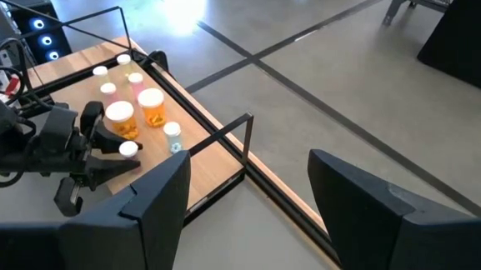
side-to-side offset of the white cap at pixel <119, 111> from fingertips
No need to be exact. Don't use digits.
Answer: Left: eight inches.
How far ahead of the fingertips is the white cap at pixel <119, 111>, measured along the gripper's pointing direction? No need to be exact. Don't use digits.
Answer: Thirteen inches.
